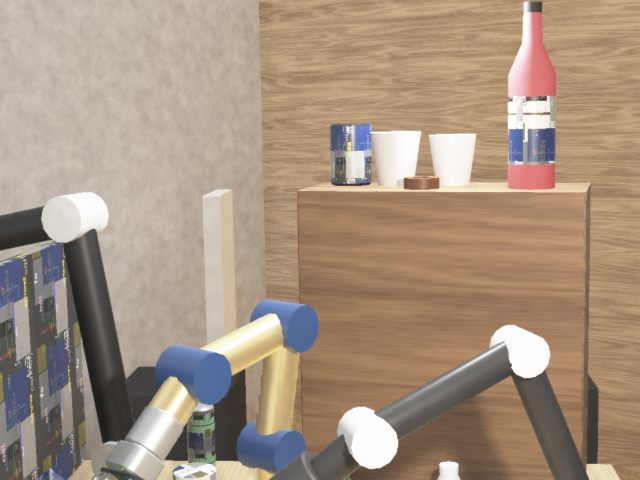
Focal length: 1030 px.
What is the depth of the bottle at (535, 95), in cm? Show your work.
Real span ~ 7.3 cm
Edge pixels: (509, 95), (555, 95)
Span in pixels = 555 - 509 = 46 px
Depth = focal length * real span / span in pixels = 1030 * 7.3 / 46 = 163.5 cm
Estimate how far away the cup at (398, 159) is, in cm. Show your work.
Real span ~ 7.3 cm
Edge pixels: (374, 159), (416, 159)
Span in pixels = 416 - 374 = 42 px
Depth = focal length * real span / span in pixels = 1030 * 7.3 / 42 = 179.0 cm
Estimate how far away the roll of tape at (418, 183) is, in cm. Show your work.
Real span ~ 5.6 cm
Edge pixels: (404, 183), (438, 183)
Span in pixels = 438 - 404 = 34 px
Depth = focal length * real span / span in pixels = 1030 * 5.6 / 34 = 169.6 cm
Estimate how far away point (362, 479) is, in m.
1.772
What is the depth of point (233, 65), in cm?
490.9
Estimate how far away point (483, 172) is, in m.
4.483
